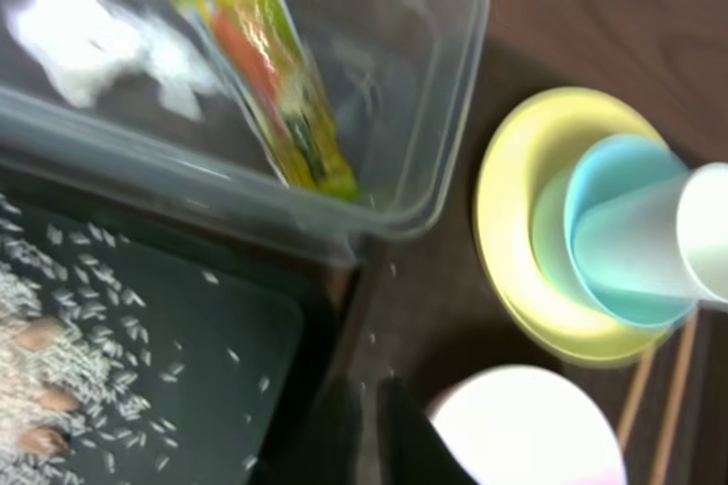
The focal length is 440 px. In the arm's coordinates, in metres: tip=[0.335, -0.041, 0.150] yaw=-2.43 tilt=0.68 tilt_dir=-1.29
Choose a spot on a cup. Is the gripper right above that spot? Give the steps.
Cup: at (676, 241)
Spot straight below the gripper: (270, 343)
Error right in the picture ≈ 0.184 m
Error up in the picture ≈ 0.054 m
Picture right, in the arm's axes = (cos(yaw), sin(yaw)) = (cos(-2.43), sin(-2.43)) = (-0.757, -0.653)
Picture up, in the arm's axes = (-sin(yaw), cos(yaw)) = (0.653, -0.757)
Move = error right × picture right + error up × picture up = 0.184 × (-0.757, -0.653) + 0.054 × (0.653, -0.757) = (-0.104, -0.161) m
Target = tip + move = (0.335, -0.041) + (-0.104, -0.161) = (0.231, -0.202) m
Distance to move = √((-0.104)² + (-0.161)²) = 0.192 m
Lined up (within 0.02 m)? 0.192 ≥ 0.02, so no
